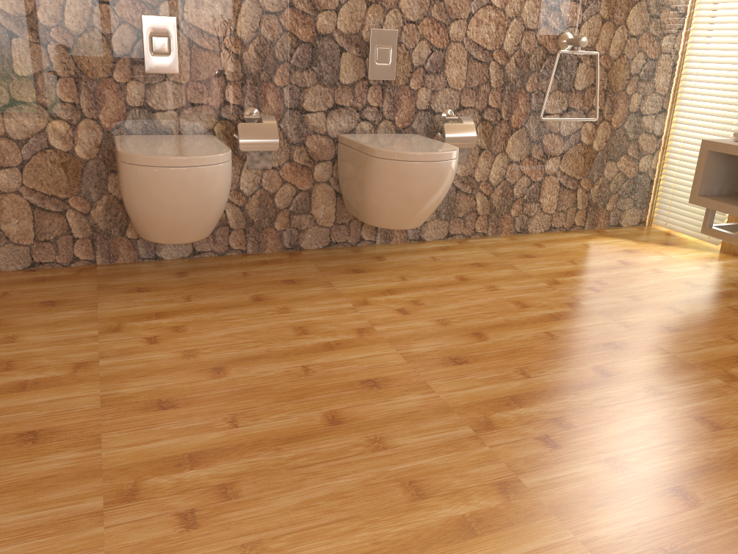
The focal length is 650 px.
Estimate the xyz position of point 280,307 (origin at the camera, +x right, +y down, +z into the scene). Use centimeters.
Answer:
(-30, 11, 225)

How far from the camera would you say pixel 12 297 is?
7.30 ft

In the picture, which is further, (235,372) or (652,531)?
(235,372)

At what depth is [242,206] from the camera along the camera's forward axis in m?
2.69

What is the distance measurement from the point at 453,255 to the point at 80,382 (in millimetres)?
1702

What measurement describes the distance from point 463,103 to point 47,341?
1.95 metres

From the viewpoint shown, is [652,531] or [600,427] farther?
[600,427]

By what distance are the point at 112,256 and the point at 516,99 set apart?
6.23 feet

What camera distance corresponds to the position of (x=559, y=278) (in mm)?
2681

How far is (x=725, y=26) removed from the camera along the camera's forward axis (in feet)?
10.1

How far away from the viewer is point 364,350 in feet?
6.45

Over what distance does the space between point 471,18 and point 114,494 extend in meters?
2.35

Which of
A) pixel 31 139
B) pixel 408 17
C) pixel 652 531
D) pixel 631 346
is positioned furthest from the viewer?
pixel 408 17

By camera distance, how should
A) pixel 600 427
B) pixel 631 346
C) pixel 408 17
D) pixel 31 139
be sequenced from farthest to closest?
1. pixel 408 17
2. pixel 31 139
3. pixel 631 346
4. pixel 600 427

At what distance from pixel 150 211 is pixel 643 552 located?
5.62ft

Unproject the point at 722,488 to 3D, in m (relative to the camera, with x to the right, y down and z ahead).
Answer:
(0.77, 0.46, 1.41)

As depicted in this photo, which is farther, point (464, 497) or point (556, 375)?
point (556, 375)

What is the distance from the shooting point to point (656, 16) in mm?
3149

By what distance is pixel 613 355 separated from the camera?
2011 mm

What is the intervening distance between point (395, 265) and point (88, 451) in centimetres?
156

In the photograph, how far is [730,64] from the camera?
3.05m

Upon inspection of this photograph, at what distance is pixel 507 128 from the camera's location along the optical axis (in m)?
3.04

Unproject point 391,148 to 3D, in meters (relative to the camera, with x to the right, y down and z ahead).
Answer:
(0.08, -0.47, 2.41)
